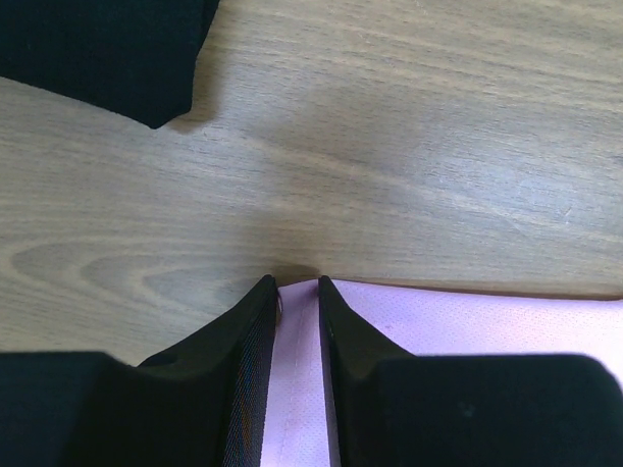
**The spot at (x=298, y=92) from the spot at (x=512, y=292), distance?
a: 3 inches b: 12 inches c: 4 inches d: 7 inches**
c

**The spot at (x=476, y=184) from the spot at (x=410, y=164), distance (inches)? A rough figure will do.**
1 inch

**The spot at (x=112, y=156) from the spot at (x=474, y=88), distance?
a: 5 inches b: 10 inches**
a

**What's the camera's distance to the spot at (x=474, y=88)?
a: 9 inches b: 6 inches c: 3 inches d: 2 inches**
b

